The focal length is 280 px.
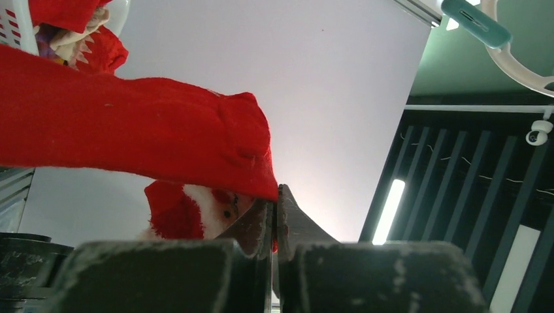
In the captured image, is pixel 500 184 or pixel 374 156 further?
pixel 500 184

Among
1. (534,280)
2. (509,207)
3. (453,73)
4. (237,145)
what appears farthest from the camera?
(453,73)

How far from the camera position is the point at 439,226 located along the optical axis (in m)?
1.930

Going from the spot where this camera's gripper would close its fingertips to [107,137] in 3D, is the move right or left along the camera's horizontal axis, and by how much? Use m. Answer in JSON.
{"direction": "left", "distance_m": 0.067}

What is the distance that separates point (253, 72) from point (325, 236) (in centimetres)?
70.6

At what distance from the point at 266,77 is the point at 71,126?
675 millimetres

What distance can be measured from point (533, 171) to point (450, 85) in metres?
0.712

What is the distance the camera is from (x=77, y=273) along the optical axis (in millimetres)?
32

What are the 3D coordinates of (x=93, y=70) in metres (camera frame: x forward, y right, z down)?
(0.345, -0.230, -0.108)

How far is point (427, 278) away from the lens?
3.2 cm

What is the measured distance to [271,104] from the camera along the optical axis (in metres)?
0.771

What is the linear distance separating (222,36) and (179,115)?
0.648 metres

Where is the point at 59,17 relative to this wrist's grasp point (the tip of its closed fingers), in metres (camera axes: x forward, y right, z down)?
(0.118, -0.209, -0.152)

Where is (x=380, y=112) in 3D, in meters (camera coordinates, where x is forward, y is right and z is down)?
(0.908, 0.331, -0.146)

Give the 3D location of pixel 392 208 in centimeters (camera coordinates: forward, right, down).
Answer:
(226.1, 92.0, 41.1)

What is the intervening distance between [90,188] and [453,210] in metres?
2.039

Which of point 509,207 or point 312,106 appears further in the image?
point 509,207

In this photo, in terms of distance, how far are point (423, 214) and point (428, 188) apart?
19.8 centimetres

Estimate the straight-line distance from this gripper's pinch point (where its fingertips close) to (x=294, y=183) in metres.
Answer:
0.693

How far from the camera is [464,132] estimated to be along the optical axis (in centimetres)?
191.4

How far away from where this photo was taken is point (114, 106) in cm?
12.1

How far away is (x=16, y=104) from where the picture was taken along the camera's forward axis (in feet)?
0.369

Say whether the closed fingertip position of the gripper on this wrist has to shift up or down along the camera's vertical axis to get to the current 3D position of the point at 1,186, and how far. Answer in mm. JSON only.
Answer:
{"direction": "down", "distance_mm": 35}

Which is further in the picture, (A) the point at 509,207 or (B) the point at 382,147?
(A) the point at 509,207

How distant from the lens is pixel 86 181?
0.647 m

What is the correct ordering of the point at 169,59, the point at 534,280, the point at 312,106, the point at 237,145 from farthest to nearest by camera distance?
the point at 534,280 > the point at 312,106 > the point at 169,59 > the point at 237,145

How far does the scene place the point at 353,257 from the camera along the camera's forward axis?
33mm
